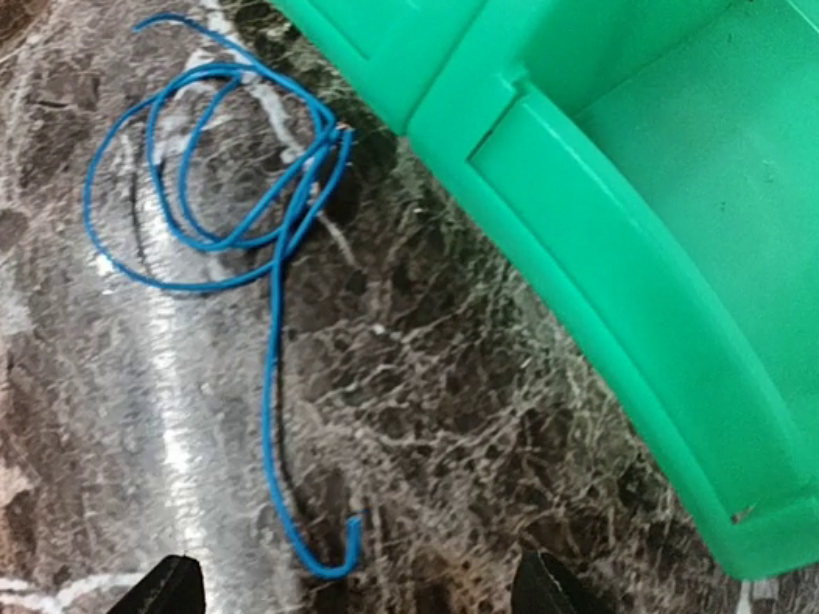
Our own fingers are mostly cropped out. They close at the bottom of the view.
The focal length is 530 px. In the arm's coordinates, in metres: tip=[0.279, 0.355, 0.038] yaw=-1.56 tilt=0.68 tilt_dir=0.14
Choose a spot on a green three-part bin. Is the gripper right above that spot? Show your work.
Green three-part bin: pixel (642, 109)
Spot straight below the gripper: (370, 555)
Gap right in the picture ~ 0.080 m
Gap up in the picture ~ 0.114 m
Picture right, in the arm's axes = (cos(yaw), sin(yaw)) = (cos(-1.56), sin(-1.56)) = (0.011, -1.000)
Picture up, in the arm's axes = (-sin(yaw), cos(yaw)) = (1.000, 0.011)
Move = gap right * picture right + gap up * picture up = 0.080 * (0.011, -1.000) + 0.114 * (1.000, 0.011) = (0.115, -0.079) m
Goal = tip + move = (0.279, 0.355) + (0.115, -0.079) = (0.394, 0.276) m
Distance to move = sqrt(0.115**2 + (-0.079)**2) = 0.140 m
Lined up (within 0.02 m)? 0.140 >= 0.02, so no
